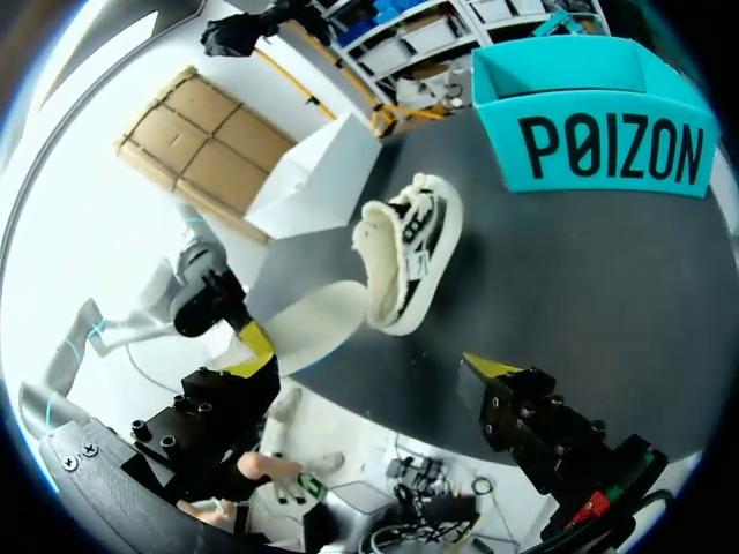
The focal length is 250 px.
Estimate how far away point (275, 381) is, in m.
0.10
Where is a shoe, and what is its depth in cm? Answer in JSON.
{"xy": [407, 248], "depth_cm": 29.3}
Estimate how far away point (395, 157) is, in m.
0.57
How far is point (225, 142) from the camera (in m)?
1.24
